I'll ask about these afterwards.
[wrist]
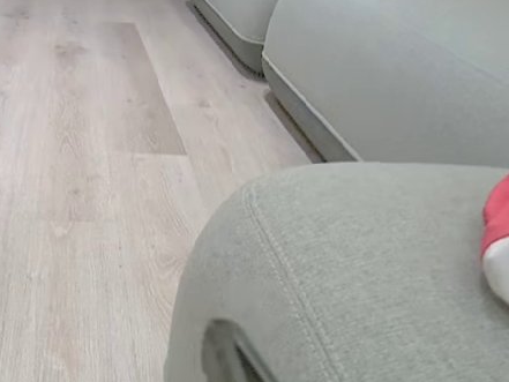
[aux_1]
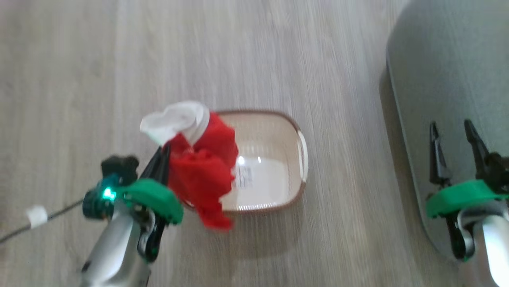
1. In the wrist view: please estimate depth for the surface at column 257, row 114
166.6 centimeters
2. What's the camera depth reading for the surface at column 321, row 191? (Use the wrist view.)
46.7 centimeters
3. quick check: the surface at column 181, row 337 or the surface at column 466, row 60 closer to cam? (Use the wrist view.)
the surface at column 181, row 337
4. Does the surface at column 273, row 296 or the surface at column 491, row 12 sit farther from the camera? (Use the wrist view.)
the surface at column 491, row 12
